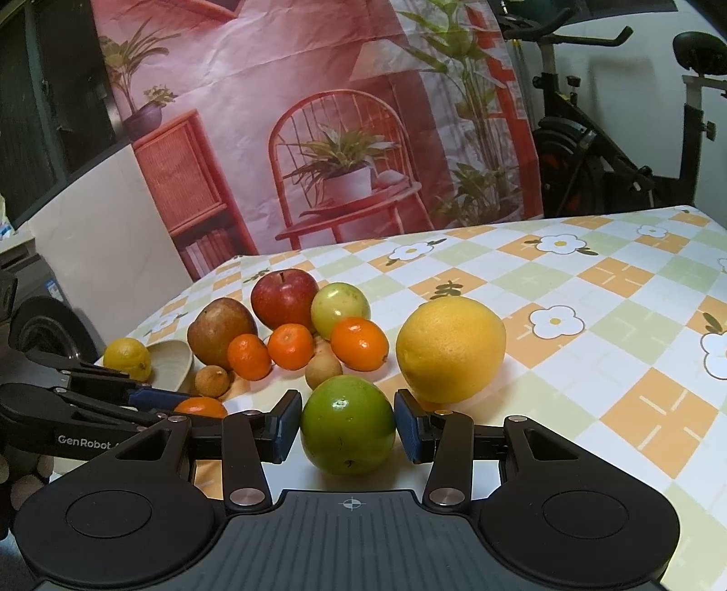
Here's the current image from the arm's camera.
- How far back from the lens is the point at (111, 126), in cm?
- Approx. 101.7 cm.
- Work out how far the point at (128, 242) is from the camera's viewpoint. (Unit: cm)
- Approx. 112.6 cm.
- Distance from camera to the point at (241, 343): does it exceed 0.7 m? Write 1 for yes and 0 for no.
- 0
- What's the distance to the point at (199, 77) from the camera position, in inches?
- Approx. 28.2 in.
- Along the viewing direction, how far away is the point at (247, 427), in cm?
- Approx. 9.2 cm.
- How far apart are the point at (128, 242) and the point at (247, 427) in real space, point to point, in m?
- Approx. 1.375 m.
